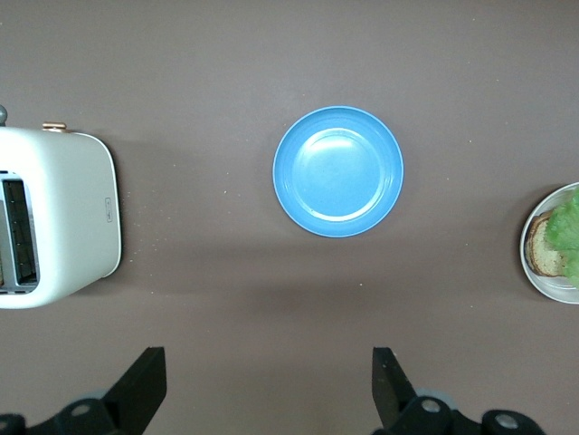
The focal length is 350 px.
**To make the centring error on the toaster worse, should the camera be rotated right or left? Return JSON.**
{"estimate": "right"}

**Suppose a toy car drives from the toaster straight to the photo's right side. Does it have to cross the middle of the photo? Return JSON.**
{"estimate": "yes"}

